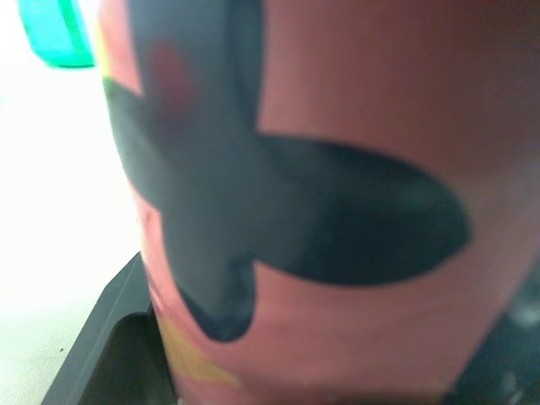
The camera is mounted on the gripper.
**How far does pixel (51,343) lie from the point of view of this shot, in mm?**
roughly 98 mm

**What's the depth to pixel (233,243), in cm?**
roughly 5.3 cm

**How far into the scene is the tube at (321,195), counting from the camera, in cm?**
roughly 4.7 cm

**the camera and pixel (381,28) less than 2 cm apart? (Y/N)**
N

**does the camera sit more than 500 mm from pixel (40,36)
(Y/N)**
N

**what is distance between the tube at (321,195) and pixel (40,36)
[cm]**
roughly 35.3 cm

